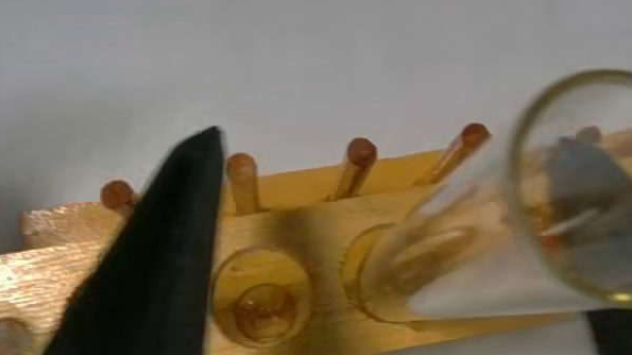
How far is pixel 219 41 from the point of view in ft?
0.849

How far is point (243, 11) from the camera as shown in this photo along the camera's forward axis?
263 mm

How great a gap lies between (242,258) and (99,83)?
0.438ft

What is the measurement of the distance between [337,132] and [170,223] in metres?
0.158

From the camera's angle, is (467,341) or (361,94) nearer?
(467,341)

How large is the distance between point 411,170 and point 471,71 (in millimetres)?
55

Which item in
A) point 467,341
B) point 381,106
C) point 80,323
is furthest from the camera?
point 381,106

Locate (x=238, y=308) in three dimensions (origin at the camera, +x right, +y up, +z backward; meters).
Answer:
(-0.016, -0.028, -0.146)

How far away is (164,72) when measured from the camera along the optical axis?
0.255m

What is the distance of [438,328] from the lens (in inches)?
5.72

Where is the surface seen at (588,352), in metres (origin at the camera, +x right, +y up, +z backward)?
(0.094, -0.060, -0.233)

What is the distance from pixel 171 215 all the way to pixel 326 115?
0.520ft

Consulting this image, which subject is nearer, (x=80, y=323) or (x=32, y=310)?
(x=80, y=323)

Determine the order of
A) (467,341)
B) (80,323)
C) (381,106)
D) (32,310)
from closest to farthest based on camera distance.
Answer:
(80,323), (32,310), (467,341), (381,106)

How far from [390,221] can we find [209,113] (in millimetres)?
119

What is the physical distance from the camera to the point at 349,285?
14.7 cm

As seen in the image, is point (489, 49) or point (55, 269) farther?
point (489, 49)

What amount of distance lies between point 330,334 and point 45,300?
0.060 metres

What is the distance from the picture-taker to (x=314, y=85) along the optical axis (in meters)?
0.255

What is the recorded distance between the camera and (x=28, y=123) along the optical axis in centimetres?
24.7

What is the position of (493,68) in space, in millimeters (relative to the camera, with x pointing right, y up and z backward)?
(68, 42, -260)

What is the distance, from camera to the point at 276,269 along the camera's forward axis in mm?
148

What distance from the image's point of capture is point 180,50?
0.257 metres
